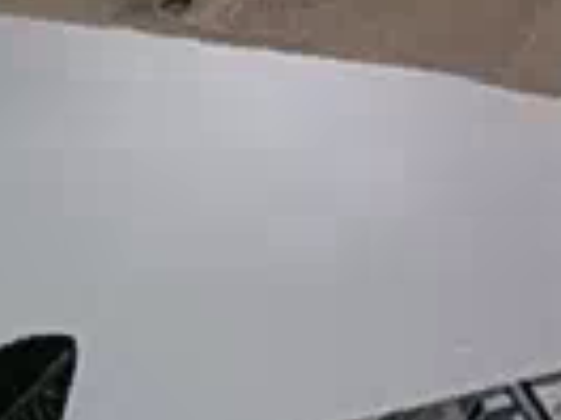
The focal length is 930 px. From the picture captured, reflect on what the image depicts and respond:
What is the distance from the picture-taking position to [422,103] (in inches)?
20.43

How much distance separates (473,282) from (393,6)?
0.339 metres

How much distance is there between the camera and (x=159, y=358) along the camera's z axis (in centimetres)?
60.8

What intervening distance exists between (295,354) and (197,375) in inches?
2.86

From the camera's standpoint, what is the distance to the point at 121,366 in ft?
1.968

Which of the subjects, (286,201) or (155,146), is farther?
(286,201)

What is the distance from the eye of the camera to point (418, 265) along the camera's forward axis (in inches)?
25.84

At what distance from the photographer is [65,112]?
428mm

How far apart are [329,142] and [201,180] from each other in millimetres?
72

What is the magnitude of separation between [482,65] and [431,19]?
57 millimetres

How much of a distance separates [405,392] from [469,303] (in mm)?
120

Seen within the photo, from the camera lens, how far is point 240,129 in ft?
1.570

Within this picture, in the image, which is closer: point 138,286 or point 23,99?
point 23,99

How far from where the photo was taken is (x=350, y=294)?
64.8 centimetres

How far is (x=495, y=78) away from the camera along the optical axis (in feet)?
1.607

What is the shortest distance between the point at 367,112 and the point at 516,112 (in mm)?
113

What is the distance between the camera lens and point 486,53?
471 mm

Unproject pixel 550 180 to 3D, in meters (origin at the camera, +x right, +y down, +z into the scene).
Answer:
(0.193, -0.021, 0.643)

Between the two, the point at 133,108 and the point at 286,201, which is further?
the point at 286,201

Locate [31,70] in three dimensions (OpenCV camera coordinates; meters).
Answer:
(-0.102, -0.060, 0.403)

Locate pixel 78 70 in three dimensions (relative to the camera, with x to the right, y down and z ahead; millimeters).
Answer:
(-85, -61, 413)
